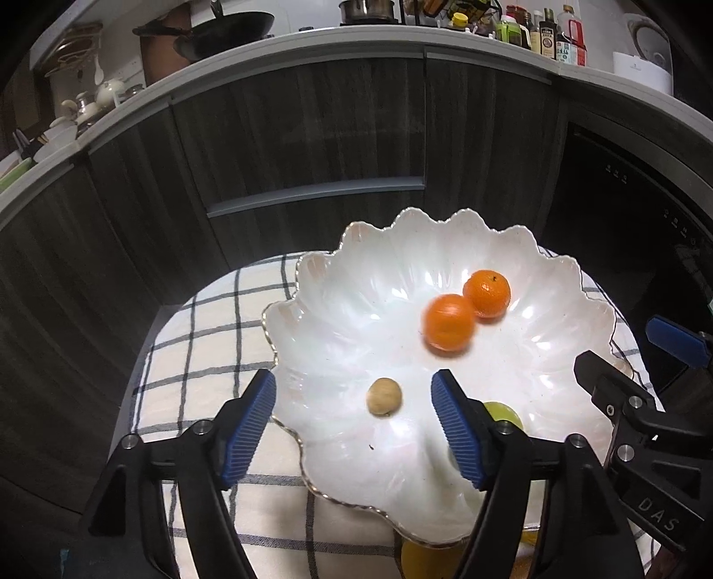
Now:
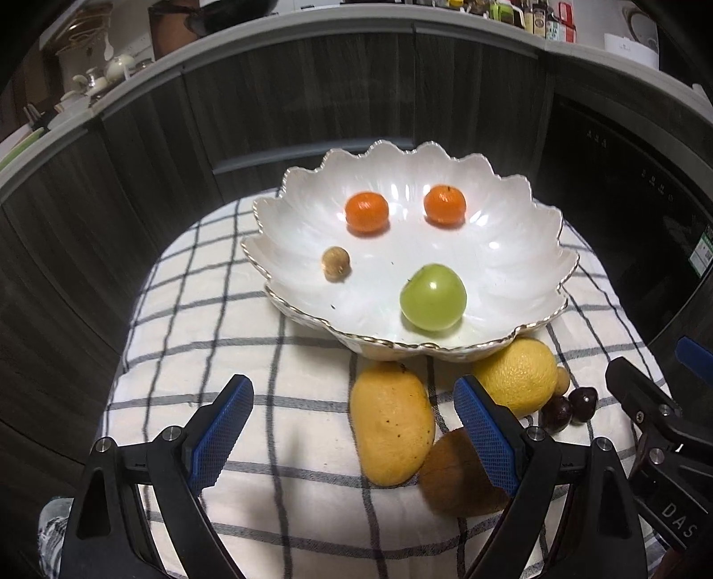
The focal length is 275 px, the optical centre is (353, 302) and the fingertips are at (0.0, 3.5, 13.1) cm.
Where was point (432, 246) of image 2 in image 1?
[477, 349]
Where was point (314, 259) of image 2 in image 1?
[346, 380]
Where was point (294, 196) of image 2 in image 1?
[309, 291]
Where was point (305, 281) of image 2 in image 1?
[338, 416]
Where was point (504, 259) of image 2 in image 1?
[551, 361]
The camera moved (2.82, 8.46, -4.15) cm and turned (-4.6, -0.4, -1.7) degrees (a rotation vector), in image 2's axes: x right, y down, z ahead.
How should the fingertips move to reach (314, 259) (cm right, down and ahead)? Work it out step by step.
Same point in image 1: (346, 380)
Lens distortion: small
Without the rotation = (346, 380) rotated by (4.6, 0.4, 1.7) degrees = (346, 356)
Parallax in y = 356 − 259 = 97 px
Pixels from centre = 356 − 302 = 54 px
Depth = (focal length × move down − pixels from centre × move ahead) / parallax = (275 × 8.46 − 54 × (-4.15)) / 97 = (2326.5 − (-224.1)) / 97 = 2550.6 / 97 = 26.3 cm
Right of the camera = (x − centre x) × depth / focal length = (314 − 353) × 26.3 / 275 = -3.7 cm
Down from the camera = (y − centre y) × depth / focal length = (259 − 302) × 26.3 / 275 = -4.1 cm
From the fingertips = (right, down, depth) − fingertips = (-3.7, -4.1, 26.3) − (0.0, 3.5, 13.1) = (-3.7, -7.6, 13.2) cm
Between the fingers? no
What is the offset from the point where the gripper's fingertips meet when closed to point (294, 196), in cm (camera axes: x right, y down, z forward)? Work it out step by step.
Same point in image 1: (309, 291)
Lens distortion: too large to triangulate
Estimated depth ≈ 26.7 cm
Right of the camera ≈ -6.1 cm
Down from the camera ≈ -11.1 cm
From the fingertips = (right, down, depth) − fingertips = (-6.1, -11.1, 26.7) − (0.0, 3.5, 13.1) = (-6.1, -14.6, 13.6) cm
Between the fingers? no
